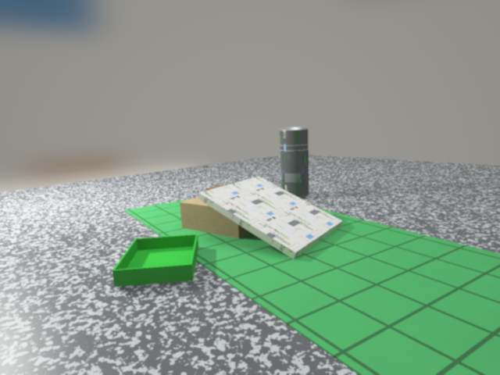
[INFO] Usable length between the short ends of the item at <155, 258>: 9.1 cm
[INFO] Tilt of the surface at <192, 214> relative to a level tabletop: 90°
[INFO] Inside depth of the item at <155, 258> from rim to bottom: 1.5 cm
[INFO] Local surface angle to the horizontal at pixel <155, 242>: 90°
